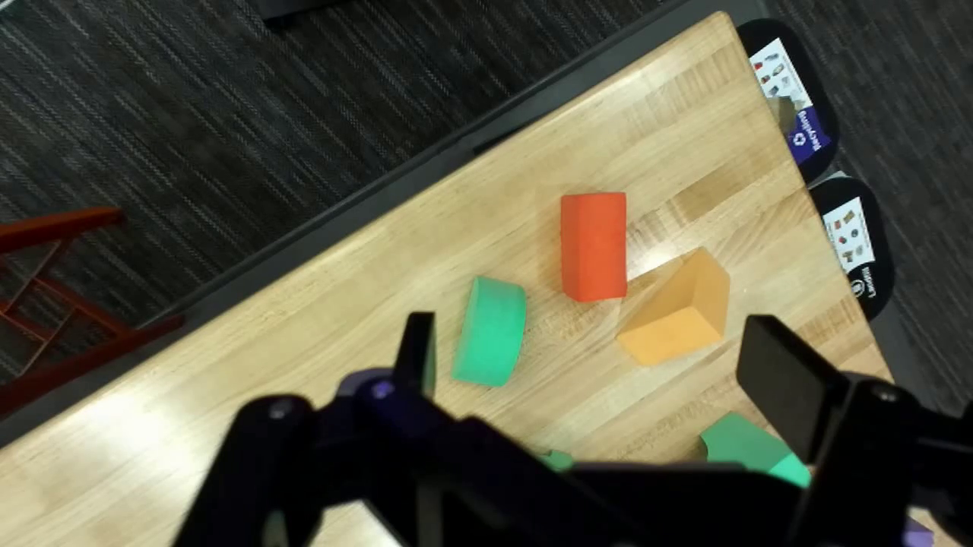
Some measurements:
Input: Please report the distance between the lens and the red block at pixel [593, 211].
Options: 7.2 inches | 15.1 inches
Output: 15.1 inches
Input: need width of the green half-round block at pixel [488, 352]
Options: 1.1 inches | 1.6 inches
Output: 1.6 inches
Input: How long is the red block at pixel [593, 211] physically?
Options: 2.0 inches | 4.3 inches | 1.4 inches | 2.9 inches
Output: 2.9 inches
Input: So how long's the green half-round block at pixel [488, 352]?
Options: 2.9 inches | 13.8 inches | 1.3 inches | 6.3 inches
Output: 2.9 inches
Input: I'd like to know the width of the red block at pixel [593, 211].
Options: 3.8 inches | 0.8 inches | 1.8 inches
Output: 1.8 inches
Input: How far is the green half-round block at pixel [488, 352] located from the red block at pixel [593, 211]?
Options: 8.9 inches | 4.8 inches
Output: 4.8 inches
